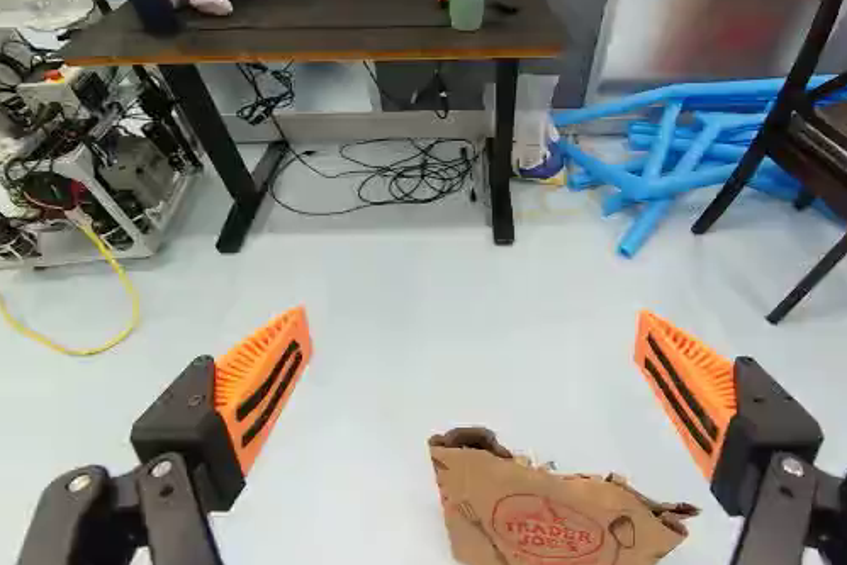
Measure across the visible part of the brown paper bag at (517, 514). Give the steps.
Actual size ~ 33.4 cm
Opposite edges: (437, 486), (655, 562)
Size in the image = sqrt((655 - 437)**2 + (562 - 486)**2) = 231 px
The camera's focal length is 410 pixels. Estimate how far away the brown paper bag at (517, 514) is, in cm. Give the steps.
Depth = focal length * actual size / size in the image = 410 * 33.4 / 231 = 59.3 cm
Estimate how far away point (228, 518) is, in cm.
80.4
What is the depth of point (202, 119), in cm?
111.9
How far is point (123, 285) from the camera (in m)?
1.176
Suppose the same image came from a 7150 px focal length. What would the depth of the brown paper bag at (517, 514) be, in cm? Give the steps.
Depth = focal length * actual size / size in the image = 7150 * 33.4 / 231 = 1033.8 cm
